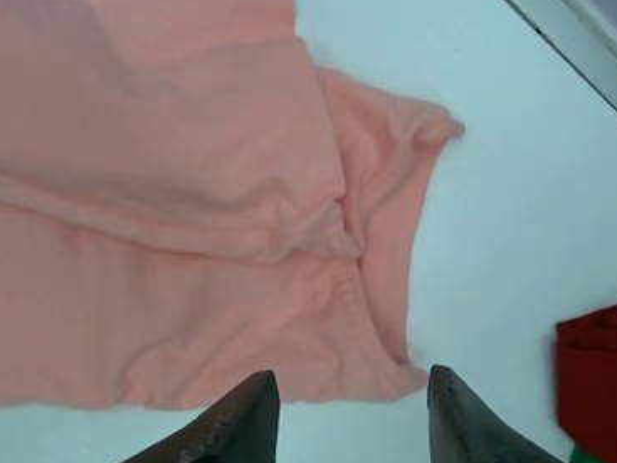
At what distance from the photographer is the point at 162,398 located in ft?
1.042

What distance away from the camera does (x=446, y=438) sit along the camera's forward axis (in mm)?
105

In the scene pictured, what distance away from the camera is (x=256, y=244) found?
0.318 meters

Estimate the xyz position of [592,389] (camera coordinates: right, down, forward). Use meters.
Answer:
(0.153, 0.085, 0.338)

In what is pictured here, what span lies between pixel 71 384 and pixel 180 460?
23.8 centimetres

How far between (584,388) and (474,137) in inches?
5.76

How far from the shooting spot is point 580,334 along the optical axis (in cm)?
34.5

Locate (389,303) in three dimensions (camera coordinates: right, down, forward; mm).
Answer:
(42, 37, 338)

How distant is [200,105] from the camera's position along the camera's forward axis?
317 millimetres

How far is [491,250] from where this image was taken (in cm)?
34.6

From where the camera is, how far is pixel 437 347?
0.343 metres

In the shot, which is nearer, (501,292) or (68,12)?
(68,12)

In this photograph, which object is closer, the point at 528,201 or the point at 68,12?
the point at 68,12

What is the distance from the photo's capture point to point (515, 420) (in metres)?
0.351

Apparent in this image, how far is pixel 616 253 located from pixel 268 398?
0.959ft

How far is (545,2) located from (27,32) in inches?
9.84

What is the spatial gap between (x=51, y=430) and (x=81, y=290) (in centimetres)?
6.8

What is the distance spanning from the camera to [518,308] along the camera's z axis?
1.147ft

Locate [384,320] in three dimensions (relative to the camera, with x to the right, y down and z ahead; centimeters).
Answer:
(3.9, 4.6, 33.8)

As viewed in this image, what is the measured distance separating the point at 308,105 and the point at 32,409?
0.190 metres
